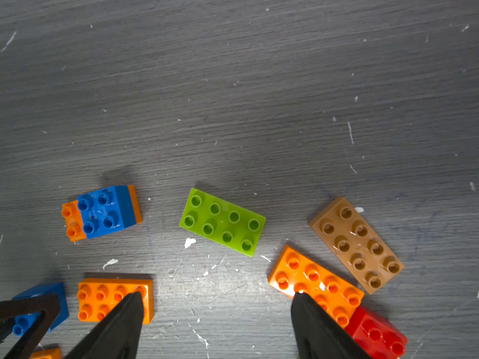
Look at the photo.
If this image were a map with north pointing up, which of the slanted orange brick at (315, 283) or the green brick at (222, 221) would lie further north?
the green brick
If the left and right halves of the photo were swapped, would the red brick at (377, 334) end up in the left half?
yes
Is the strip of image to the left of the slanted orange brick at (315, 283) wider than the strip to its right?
yes
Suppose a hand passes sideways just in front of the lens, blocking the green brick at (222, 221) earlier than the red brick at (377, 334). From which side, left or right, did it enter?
left
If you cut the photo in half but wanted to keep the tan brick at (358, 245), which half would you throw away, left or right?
left
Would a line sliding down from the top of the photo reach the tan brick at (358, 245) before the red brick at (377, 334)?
yes
